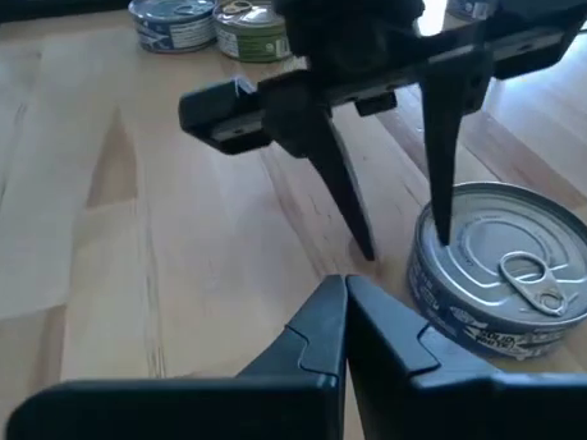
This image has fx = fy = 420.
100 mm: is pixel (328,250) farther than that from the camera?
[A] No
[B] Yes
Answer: [B] Yes
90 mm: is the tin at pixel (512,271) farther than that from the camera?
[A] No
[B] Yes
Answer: [B] Yes
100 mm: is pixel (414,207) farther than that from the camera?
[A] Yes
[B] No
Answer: [A] Yes
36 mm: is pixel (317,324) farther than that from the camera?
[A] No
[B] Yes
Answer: [B] Yes
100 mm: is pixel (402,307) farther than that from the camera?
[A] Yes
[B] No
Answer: [B] No
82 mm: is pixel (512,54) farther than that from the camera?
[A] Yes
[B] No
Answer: [A] Yes
